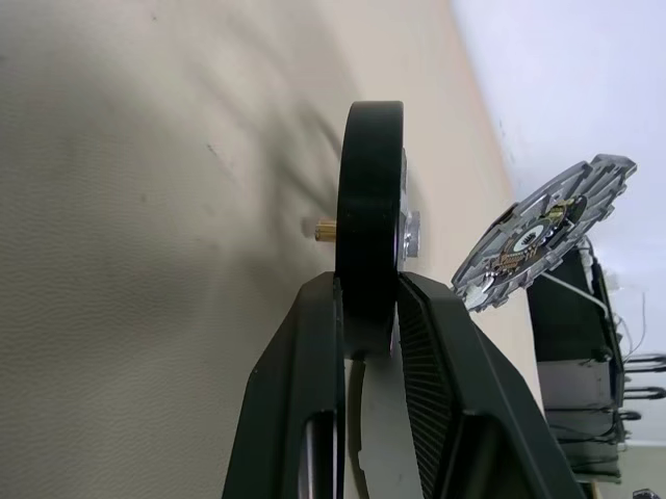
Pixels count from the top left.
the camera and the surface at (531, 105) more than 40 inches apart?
no
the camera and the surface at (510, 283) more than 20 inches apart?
no
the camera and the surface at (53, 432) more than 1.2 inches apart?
yes
